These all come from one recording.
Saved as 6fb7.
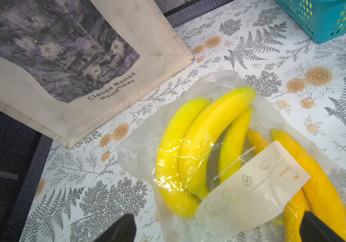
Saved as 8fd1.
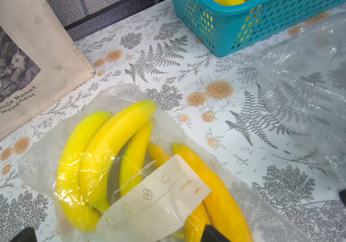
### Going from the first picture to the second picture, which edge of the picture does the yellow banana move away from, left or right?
right

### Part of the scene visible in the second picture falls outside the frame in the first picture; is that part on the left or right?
right

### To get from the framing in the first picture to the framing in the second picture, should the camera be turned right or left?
right

